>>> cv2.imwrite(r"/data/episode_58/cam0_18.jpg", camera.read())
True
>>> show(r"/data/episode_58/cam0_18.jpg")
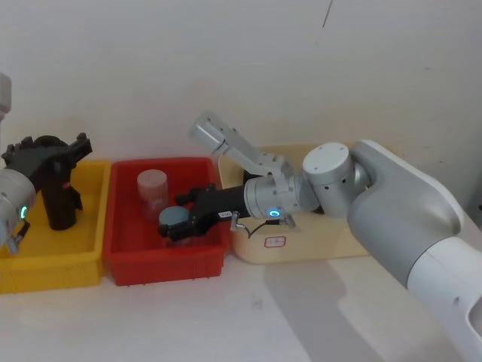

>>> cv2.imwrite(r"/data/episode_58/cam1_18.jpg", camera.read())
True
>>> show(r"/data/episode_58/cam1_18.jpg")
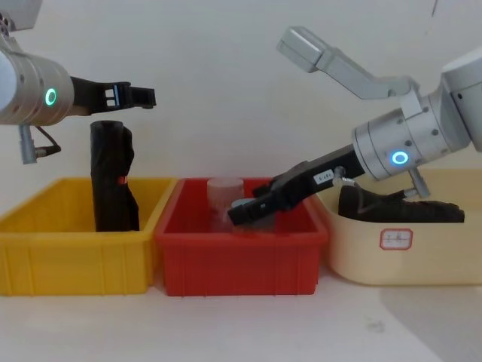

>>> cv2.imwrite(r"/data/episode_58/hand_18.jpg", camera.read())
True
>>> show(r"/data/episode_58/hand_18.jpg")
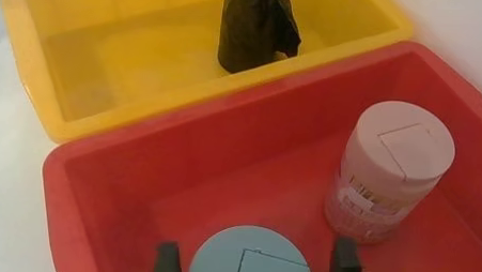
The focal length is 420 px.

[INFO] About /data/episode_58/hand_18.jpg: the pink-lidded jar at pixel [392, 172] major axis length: 9 cm.
